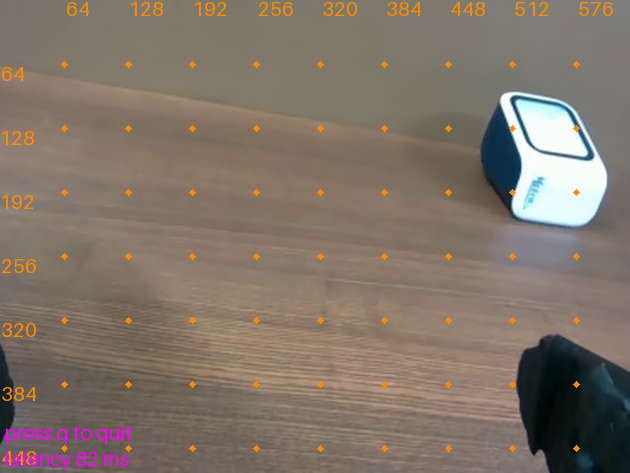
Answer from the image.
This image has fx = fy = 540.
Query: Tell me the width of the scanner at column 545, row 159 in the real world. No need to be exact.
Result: 0.12 meters
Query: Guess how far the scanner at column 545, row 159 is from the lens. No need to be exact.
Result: 0.50 meters
